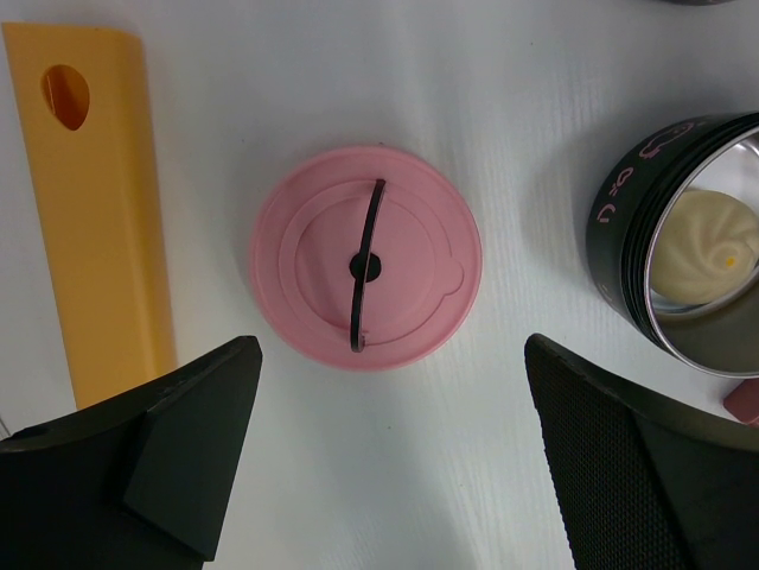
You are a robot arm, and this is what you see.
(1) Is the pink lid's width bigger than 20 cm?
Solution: nope
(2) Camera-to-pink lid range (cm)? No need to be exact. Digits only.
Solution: 24
